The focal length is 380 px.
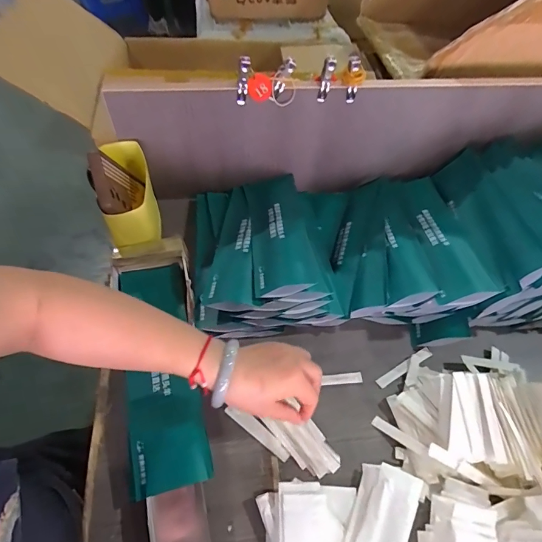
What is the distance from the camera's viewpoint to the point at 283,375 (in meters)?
0.38

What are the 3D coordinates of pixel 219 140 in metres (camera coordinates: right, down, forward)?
(-0.082, -0.208, 0.601)

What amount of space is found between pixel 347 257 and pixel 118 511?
0.42 m

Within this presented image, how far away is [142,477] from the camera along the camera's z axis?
387mm

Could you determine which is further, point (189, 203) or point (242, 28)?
point (242, 28)

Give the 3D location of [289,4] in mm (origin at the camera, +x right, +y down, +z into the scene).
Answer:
(51, -739, 1049)

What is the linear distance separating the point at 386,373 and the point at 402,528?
17.6cm

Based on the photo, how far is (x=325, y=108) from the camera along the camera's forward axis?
561mm

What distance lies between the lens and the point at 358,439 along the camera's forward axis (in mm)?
454

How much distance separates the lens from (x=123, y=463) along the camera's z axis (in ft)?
1.37

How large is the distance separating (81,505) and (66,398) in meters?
0.93

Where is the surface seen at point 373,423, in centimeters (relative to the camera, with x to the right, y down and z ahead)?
(12.6, 18.8, 46.4)

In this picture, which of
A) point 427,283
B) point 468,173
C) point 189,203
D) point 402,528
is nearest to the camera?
point 402,528

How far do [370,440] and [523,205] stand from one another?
0.38m

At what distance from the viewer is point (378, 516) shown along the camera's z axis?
38.7 cm

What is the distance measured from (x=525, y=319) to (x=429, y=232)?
175mm

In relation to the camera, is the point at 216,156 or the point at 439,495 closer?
the point at 439,495

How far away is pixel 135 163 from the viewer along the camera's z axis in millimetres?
613

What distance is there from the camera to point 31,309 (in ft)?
1.04

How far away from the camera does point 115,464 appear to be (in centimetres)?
42.0

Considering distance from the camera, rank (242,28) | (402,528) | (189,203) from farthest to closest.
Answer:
1. (242,28)
2. (189,203)
3. (402,528)

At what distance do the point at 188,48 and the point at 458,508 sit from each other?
0.96 m

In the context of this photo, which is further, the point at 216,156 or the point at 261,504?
the point at 216,156
